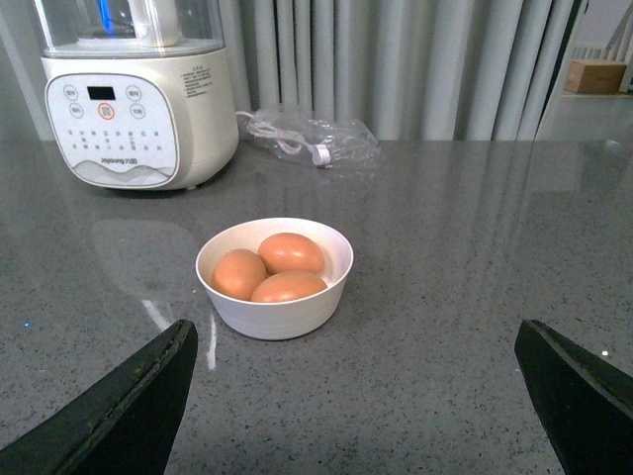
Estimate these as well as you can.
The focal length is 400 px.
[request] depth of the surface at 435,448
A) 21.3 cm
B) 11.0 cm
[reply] A) 21.3 cm
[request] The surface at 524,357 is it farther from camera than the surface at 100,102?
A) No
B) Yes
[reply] A) No
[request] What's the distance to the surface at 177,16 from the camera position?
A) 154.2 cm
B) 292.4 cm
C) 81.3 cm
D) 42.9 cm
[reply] D) 42.9 cm
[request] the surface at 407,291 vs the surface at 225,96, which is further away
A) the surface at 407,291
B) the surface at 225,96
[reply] B) the surface at 225,96
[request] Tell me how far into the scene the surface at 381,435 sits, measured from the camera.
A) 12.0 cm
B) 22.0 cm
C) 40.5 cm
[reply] B) 22.0 cm
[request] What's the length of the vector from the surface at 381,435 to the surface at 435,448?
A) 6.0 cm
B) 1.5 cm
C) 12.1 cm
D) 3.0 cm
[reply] D) 3.0 cm
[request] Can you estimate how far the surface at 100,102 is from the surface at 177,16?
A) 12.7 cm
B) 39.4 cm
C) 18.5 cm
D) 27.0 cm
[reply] A) 12.7 cm
